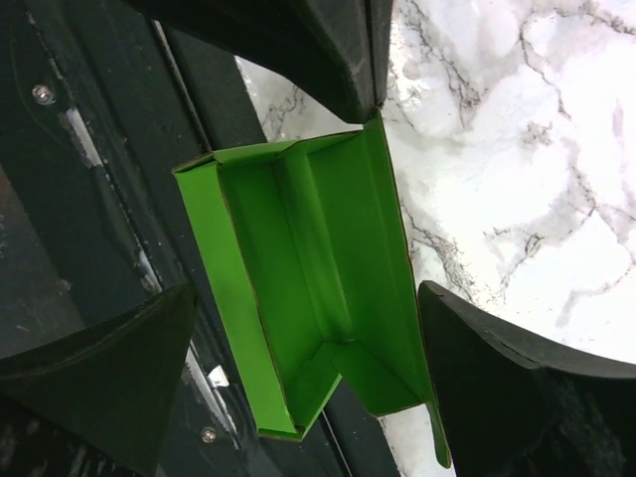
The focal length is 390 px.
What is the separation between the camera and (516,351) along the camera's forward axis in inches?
3.18

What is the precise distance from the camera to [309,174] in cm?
20.5

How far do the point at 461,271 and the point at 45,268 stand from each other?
10.48 inches

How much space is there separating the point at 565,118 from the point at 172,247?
0.787ft

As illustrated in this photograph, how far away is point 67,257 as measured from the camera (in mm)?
251

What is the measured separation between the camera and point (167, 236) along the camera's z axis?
0.24 m

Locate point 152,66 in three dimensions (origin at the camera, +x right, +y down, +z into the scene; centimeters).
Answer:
(-9.8, -10.2, 22.5)

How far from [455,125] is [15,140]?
0.26 m

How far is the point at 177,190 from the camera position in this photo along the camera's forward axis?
23.8cm

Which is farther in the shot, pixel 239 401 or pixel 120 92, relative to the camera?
pixel 239 401

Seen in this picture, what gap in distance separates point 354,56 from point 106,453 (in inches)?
4.24

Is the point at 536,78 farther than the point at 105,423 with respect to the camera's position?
Yes

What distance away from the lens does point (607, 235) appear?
22.0 centimetres

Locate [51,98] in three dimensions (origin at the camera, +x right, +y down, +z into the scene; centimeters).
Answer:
(-16.1, -8.4, 23.0)

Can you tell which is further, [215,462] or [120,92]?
[215,462]

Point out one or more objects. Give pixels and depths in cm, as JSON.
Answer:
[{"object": "green box", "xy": [308, 278], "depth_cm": 22.3}]

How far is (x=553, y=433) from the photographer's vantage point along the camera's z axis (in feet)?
0.21

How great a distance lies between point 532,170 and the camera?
217 mm
